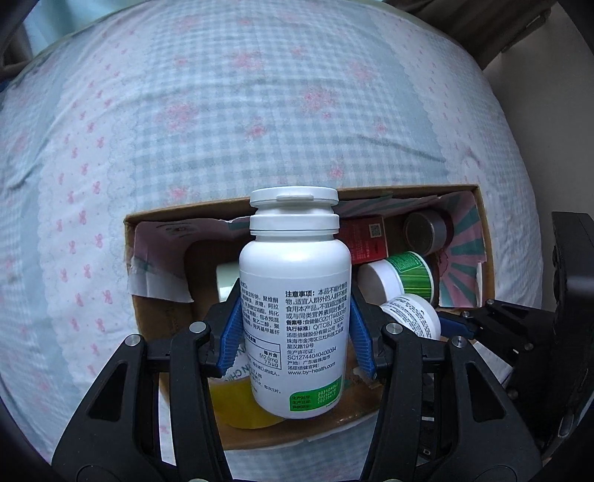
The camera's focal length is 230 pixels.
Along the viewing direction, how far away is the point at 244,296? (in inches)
Somewhere near 3.4 inches.
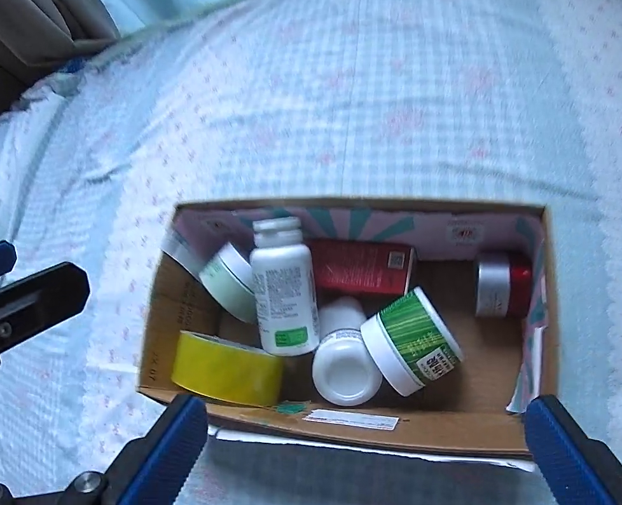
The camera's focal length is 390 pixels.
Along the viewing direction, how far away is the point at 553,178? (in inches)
Somewhere near 12.5 inches.
